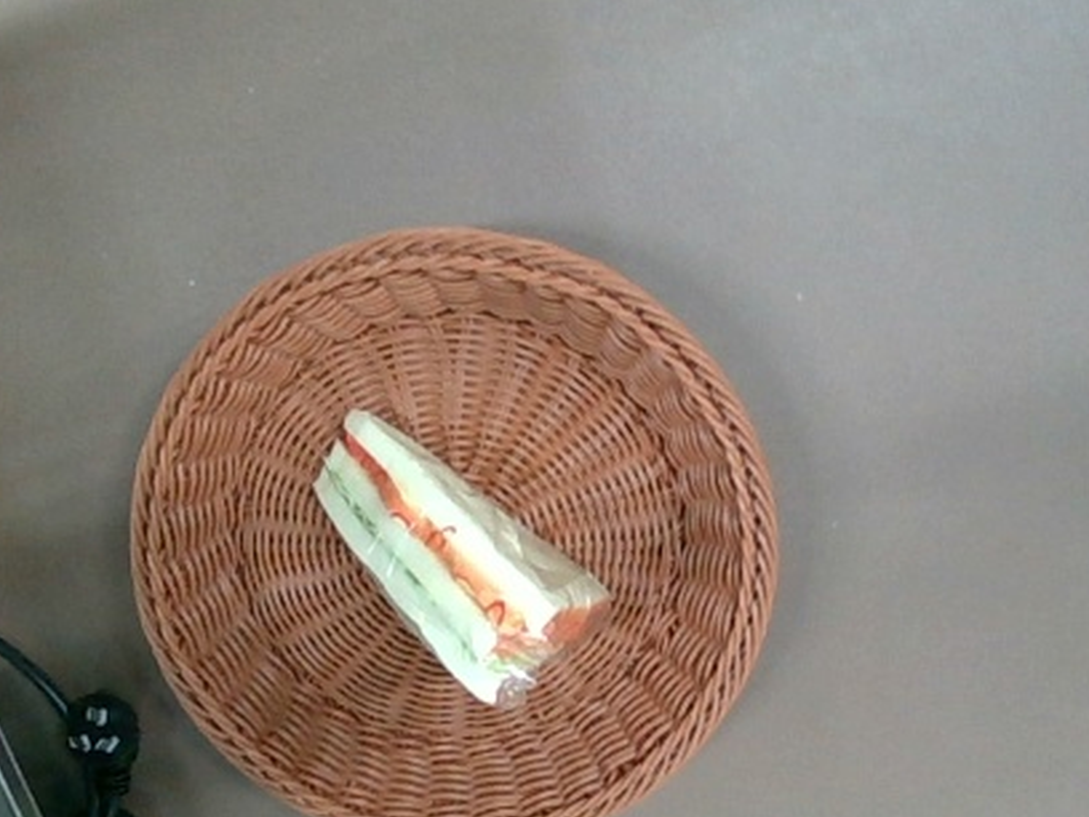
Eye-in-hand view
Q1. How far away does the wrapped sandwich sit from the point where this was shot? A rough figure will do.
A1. 17 inches

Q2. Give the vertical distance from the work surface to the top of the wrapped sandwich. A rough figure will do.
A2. 5 inches

